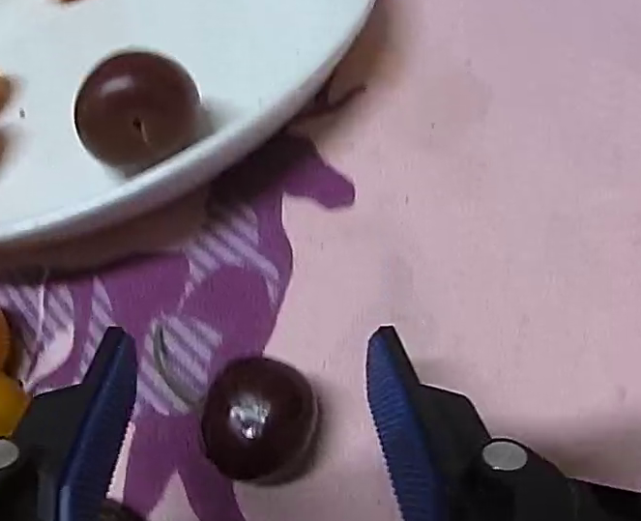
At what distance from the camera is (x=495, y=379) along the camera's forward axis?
14.0 cm

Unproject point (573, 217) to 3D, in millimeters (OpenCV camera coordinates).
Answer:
(72, -11, 159)

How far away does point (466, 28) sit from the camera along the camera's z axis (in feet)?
0.69

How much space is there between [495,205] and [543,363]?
0.05m

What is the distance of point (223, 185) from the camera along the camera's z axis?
191 mm

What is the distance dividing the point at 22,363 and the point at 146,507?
66mm

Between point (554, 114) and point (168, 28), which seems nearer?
point (554, 114)

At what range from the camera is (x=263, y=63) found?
0.715 feet

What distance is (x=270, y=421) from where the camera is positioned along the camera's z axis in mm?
125

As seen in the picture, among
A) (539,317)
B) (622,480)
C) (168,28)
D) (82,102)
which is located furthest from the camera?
(168,28)

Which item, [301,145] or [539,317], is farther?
[301,145]

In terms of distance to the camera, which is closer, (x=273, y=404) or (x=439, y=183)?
(x=273, y=404)

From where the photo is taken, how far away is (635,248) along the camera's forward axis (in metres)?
0.15

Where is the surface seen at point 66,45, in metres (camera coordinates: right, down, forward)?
(-0.122, -0.102, 0.255)

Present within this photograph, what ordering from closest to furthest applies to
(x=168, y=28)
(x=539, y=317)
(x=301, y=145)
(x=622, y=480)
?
(x=622, y=480) < (x=539, y=317) < (x=301, y=145) < (x=168, y=28)

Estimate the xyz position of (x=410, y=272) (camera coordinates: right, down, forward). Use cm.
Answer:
(2.5, 0.3, 16.2)

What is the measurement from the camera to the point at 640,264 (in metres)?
0.15

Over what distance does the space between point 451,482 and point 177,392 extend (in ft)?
0.31

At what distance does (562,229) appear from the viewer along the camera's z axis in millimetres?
158

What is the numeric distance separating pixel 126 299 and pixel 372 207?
7.9 cm

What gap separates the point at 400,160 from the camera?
0.601ft

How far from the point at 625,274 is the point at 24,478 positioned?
14.5 centimetres

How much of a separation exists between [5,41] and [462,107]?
9.50 inches
